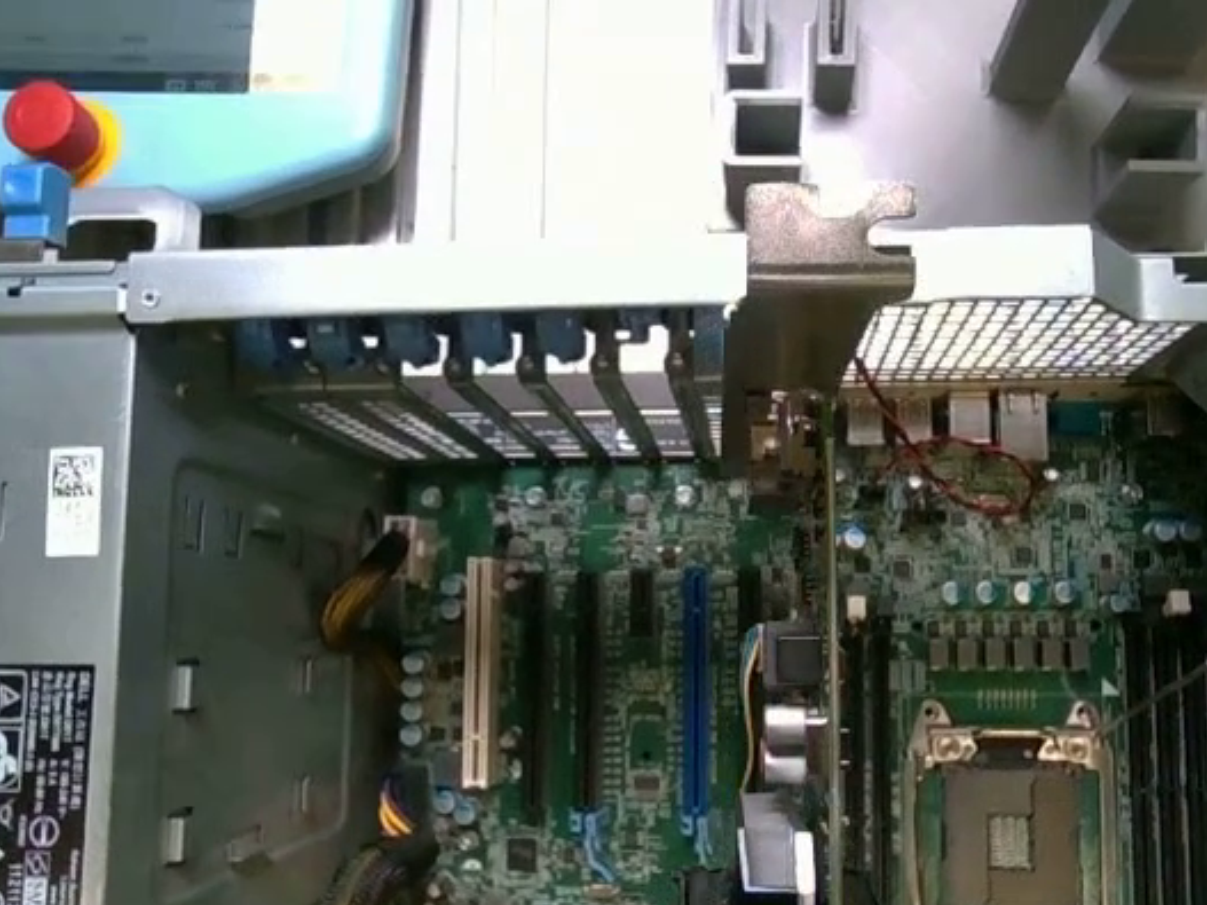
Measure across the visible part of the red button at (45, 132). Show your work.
Actual size ~ 2.8 cm
Opposite edges: (25, 153), (77, 101)
Apparent size = sqrt((77 - 25)**2 + (153 - 101)**2) = 74 px
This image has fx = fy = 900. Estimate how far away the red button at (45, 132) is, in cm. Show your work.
Distance from the camera = focal length * actual size / apparent size = 900 * 2.8 / 74 = 34.1 cm
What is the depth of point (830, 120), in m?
0.378
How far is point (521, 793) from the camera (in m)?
0.340
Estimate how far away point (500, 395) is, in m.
0.264
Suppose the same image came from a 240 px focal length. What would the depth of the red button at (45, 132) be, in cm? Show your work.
Distance from the camera = focal length * actual size / apparent size = 240 * 2.8 / 74 = 9.1 cm
